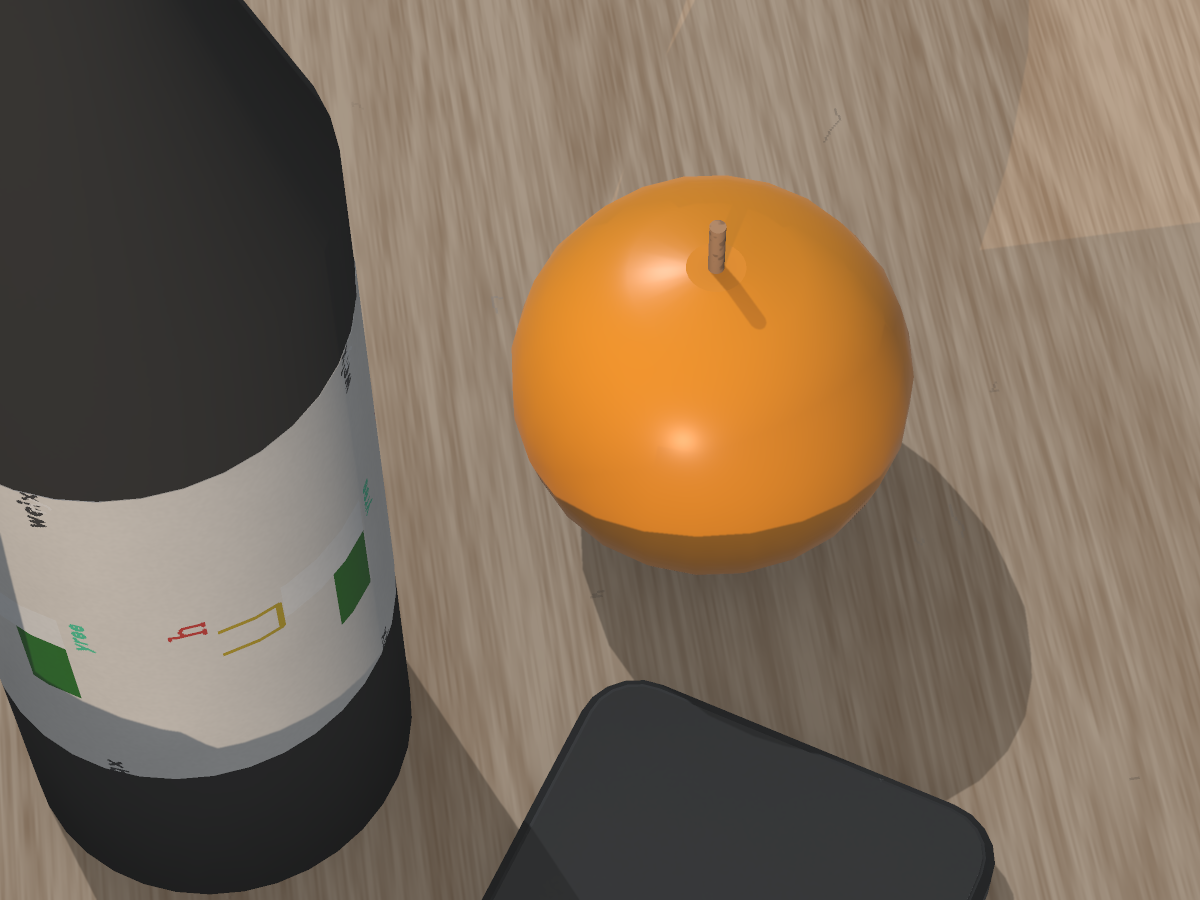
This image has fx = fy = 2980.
**Please estimate how far the spot at (201, 591) lies from the spot at (672, 217). (in metres)**
0.110

**How far does the camera sit from the spot at (906, 372)? (in metres)**
0.460

**If I'm looking through this camera, how far away is the spot at (405, 430)? (in metres)**
0.500

**What's the distance from my viewpoint to the spot at (672, 217)? (in metres)**
0.452

**From where the camera stands, is the spot at (0, 694) or the spot at (201, 591) closer?**
spot at (201, 591)

